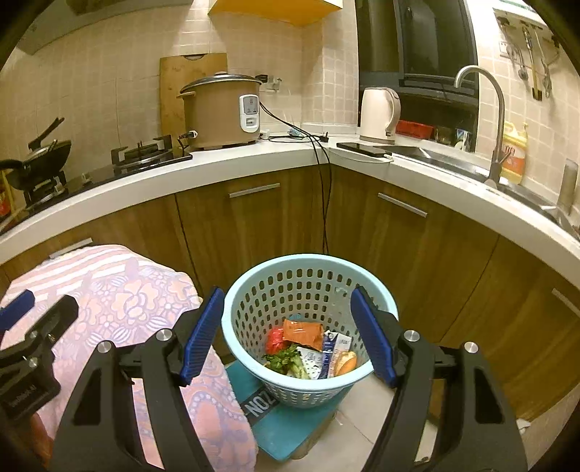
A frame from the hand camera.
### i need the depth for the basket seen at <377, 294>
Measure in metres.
0.353

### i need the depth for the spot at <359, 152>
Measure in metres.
0.537

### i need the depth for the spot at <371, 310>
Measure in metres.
0.092

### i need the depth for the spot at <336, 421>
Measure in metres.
0.590

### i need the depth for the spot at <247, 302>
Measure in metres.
0.384

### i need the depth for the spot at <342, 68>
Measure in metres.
0.920

